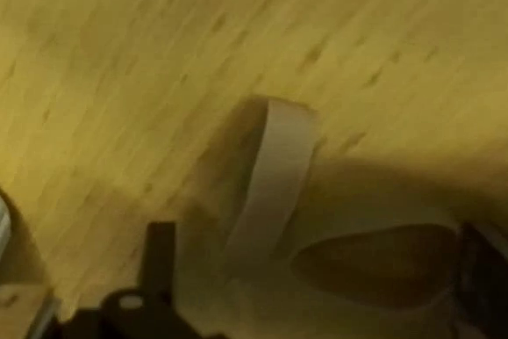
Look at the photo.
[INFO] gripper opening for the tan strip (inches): 0.6
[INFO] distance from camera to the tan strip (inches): 7.0
